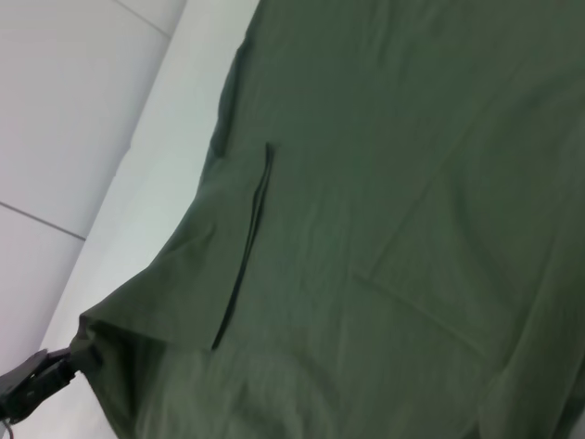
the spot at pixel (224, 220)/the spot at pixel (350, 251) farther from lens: The spot at pixel (224, 220)
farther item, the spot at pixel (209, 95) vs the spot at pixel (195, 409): The spot at pixel (209, 95)
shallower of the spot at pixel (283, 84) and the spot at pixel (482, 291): The spot at pixel (482, 291)
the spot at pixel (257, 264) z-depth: 0.431 metres
